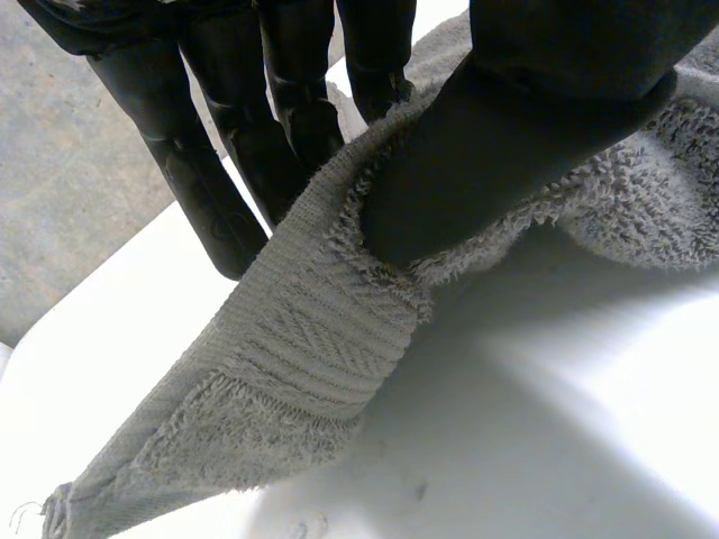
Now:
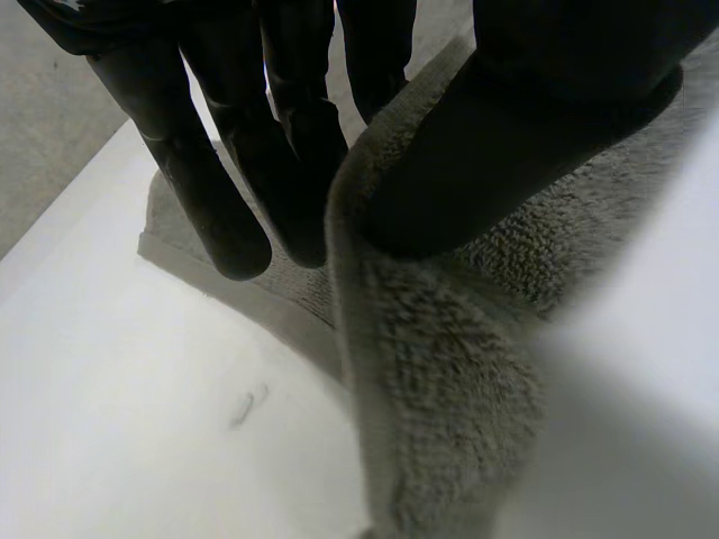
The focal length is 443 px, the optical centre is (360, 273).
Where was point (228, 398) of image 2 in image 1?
[274, 520]
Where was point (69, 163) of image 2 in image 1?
[148, 207]
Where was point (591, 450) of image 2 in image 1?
out of view
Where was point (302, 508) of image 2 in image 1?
out of view
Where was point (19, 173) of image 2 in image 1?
[101, 212]
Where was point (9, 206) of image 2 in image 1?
[86, 242]
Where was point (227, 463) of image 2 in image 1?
out of view
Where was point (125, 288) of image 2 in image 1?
[177, 346]
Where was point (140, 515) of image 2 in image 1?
out of view
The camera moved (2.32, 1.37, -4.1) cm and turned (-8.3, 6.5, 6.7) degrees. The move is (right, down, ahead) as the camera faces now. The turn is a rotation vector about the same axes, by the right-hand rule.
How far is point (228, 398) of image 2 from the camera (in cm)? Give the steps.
Match in image 1: (274, 520)
Lens distortion: small
Corrected for the turn = (274, 520) rotated by (8.3, -6.5, -6.7) degrees = (253, 457)
Parallax in y = 457 - 398 = 59 px
Pixels from centre = 457 - 273 = 184 px
Depth = (focal length * move down - pixels from centre * move ahead) / parallax = (443 * 1.37 - 184 * (-4.1)) / 59 = (606.91 - (-754.4)) / 59 = 1361.31 / 59 = 23.1 cm
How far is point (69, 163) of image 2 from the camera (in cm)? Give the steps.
Match in image 1: (148, 207)
Lens distortion: small
Corrected for the turn = (148, 207) rotated by (8.3, -6.5, -6.7) degrees = (64, 164)
Parallax in x = 64 - 69 = -5 px, too small to triangulate
Depth ≈ 61.3 cm
